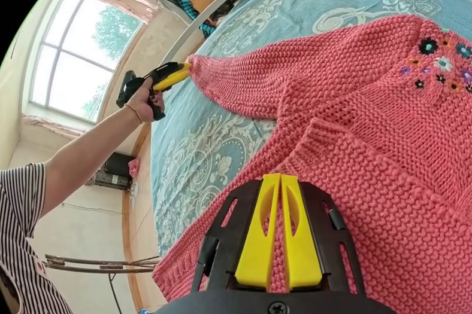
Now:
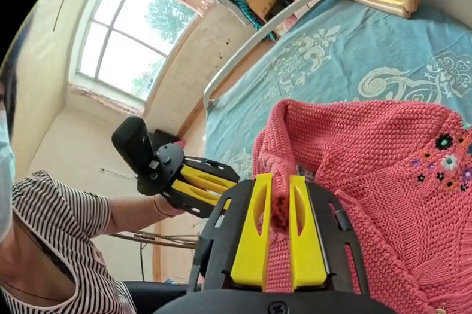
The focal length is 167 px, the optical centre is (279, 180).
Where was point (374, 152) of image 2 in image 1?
[350, 70]
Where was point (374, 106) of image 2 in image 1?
[335, 32]
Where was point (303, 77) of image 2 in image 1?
[250, 39]
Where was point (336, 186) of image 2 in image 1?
[310, 117]
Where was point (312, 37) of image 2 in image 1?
[256, 8]
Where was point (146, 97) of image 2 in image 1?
[96, 118]
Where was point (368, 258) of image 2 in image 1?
[389, 206]
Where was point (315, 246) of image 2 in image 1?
moved
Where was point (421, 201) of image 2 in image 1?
[431, 111]
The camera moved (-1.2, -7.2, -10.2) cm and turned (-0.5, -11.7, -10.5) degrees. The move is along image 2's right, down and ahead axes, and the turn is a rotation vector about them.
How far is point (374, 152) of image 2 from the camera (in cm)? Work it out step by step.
Same point in image 1: (350, 70)
Lens distortion: too large to triangulate
Depth ≈ 24.8 cm
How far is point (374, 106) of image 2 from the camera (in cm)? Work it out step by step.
Same point in image 1: (335, 32)
Lens distortion: too large to triangulate
Depth ≈ 26.3 cm
